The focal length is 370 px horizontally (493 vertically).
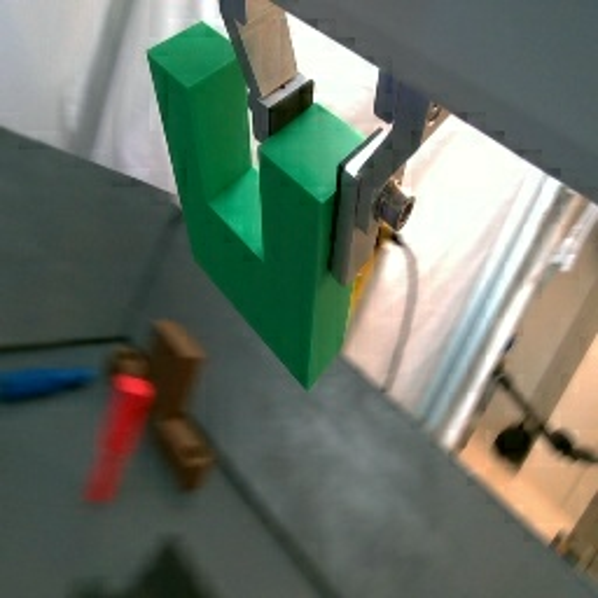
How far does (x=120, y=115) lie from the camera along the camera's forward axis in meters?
0.851

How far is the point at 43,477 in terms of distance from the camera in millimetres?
339

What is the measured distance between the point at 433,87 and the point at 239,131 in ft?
0.396

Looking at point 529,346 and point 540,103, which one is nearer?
point 540,103

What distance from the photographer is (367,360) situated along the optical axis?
2.010 feet

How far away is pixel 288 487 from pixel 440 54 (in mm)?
452

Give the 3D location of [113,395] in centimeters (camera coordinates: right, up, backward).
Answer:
(-23.0, -9.1, -46.8)

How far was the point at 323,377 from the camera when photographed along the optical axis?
0.534 metres

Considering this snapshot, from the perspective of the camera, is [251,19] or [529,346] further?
[529,346]

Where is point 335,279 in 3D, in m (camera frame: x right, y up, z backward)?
(0.016, 0.006, -0.138)

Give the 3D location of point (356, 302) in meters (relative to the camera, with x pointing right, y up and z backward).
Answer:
(0.108, -0.001, -0.618)

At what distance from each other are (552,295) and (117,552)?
3492mm

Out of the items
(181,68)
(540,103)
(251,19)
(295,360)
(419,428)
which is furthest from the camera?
(419,428)

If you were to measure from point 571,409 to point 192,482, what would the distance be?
3.260 m

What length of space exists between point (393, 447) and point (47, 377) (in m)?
0.425

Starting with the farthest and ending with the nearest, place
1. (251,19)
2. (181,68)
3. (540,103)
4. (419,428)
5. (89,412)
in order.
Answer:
(419,428)
(89,412)
(181,68)
(251,19)
(540,103)

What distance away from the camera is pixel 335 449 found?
0.486 metres

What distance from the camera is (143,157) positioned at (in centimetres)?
82.2

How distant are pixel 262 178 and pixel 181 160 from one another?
6.5 centimetres

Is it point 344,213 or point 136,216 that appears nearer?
point 344,213

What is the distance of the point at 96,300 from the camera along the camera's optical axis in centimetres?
53.2

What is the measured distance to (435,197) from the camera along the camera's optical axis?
57.7cm

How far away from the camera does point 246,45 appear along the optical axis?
117 mm
